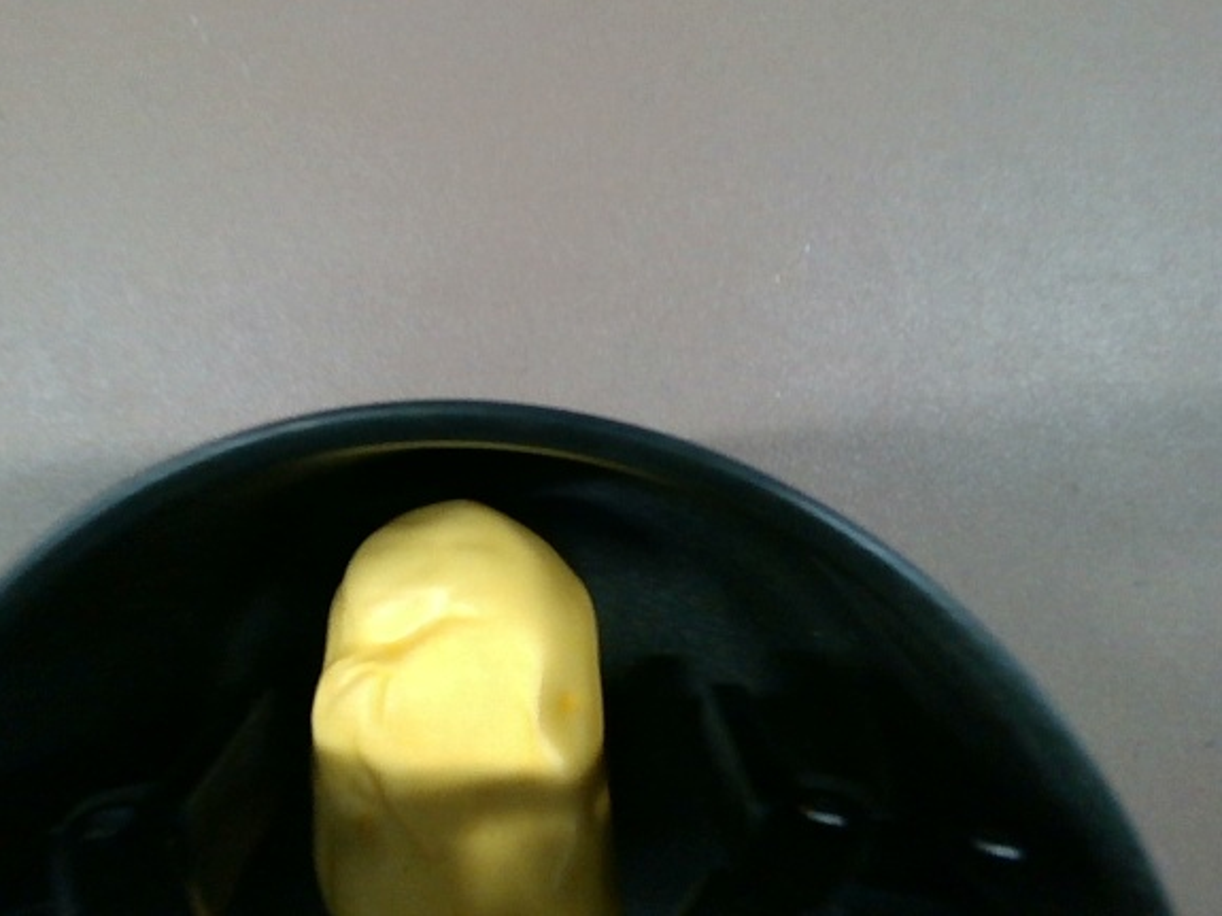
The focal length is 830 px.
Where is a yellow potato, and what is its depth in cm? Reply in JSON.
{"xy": [460, 691], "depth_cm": 11.7}
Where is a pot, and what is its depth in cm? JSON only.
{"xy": [94, 619], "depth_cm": 12.4}
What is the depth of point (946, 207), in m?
0.171
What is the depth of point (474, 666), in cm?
11.8
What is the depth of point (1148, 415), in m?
0.167
